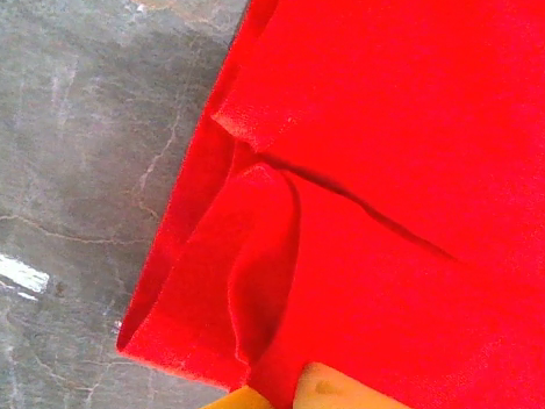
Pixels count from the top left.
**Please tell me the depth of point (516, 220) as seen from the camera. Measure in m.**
0.119 m

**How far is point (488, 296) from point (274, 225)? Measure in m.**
0.065 m

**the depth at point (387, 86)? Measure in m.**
0.109 m

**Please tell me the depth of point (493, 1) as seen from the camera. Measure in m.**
0.109 m

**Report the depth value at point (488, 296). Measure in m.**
0.123 m

